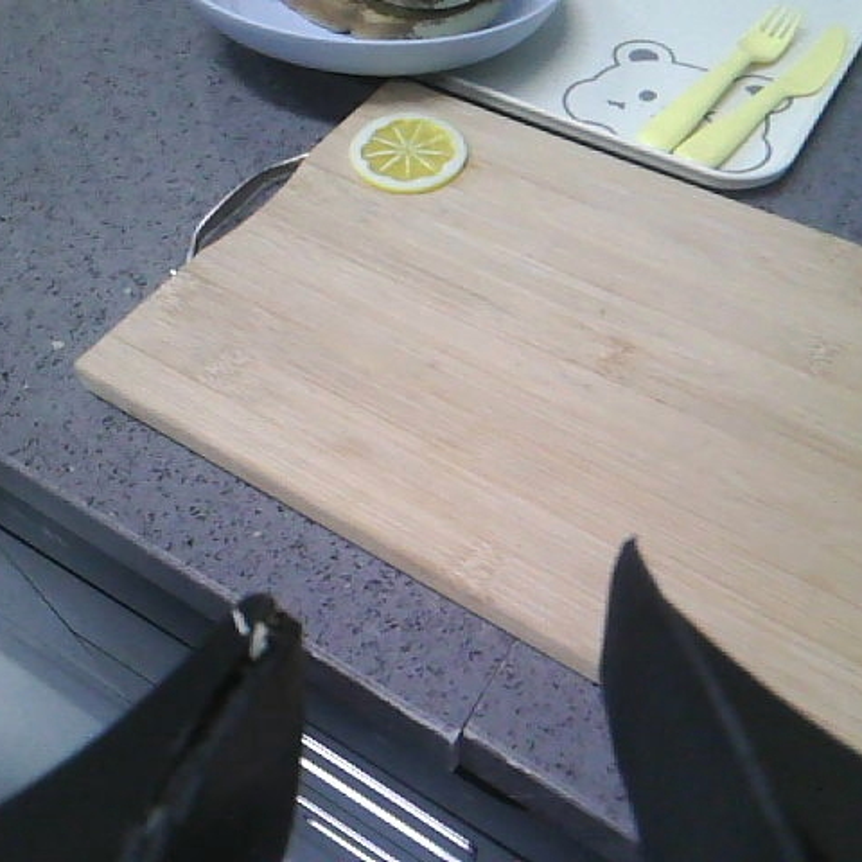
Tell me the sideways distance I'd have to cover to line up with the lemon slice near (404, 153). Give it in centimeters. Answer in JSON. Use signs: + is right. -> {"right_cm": -1.8}
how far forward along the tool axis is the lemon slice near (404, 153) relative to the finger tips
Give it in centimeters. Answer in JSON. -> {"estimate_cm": 35.2}
